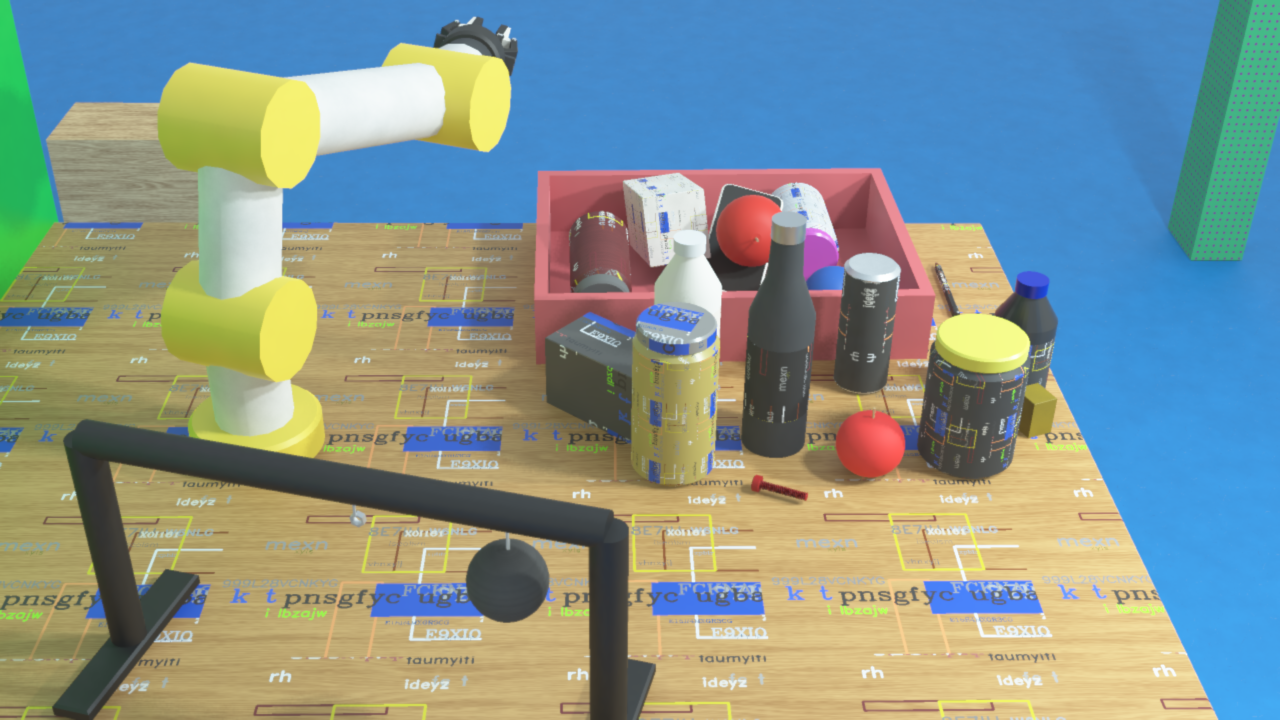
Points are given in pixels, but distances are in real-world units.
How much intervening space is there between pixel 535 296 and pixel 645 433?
23.3cm

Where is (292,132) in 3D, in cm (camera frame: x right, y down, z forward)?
(-28.9, -18.9, 122.1)

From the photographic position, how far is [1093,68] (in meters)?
4.074

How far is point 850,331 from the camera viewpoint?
1414 mm

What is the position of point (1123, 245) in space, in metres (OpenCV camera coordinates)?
(1.046, -0.248, 3.180)

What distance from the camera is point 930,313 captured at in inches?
58.21

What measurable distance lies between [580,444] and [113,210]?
77.52 inches

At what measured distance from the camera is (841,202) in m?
1.728

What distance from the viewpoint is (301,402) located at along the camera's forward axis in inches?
53.67

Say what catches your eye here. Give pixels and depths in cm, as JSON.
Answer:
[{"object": "can", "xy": [866, 323], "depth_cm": 140.2}, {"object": "block", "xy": [1037, 411], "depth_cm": 137.5}]

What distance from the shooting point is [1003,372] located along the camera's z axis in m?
1.274

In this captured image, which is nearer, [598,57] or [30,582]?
[30,582]

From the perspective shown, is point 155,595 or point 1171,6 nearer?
point 155,595

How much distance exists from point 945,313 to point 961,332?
0.949ft

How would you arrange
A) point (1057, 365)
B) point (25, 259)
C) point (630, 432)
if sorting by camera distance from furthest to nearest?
point (1057, 365) > point (25, 259) > point (630, 432)

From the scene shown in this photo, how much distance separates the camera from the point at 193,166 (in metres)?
1.228

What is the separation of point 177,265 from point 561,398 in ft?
1.733

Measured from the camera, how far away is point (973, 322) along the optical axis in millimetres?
1317
